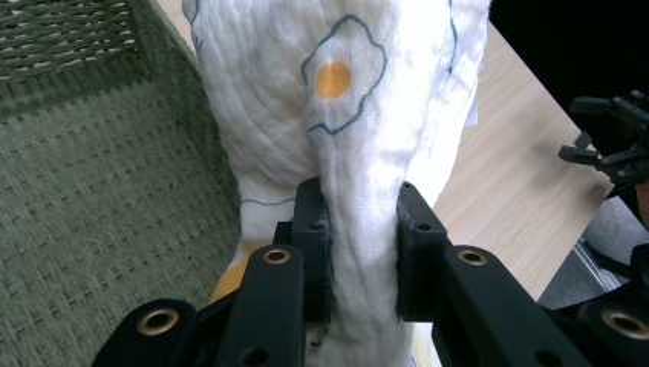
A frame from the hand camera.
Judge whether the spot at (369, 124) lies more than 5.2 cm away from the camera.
yes
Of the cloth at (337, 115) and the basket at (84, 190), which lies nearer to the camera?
the cloth
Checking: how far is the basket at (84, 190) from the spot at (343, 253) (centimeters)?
26.8 cm
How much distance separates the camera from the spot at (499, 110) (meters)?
0.502 m
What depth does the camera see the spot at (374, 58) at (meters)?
0.079 m
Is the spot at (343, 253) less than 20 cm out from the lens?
yes
